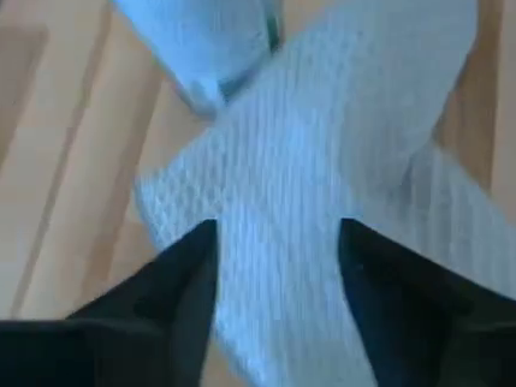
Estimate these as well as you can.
how far left right up down to get on the microfiber cloth @ (x=315, y=154)
Answer: 2.1 centimetres right, then 0.2 centimetres up
Tell me whether the jaws would still fall short of the microfiber cloth @ (x=315, y=154) once pushed 4 centimetres along their axis. Reply YES or NO.
Answer: YES
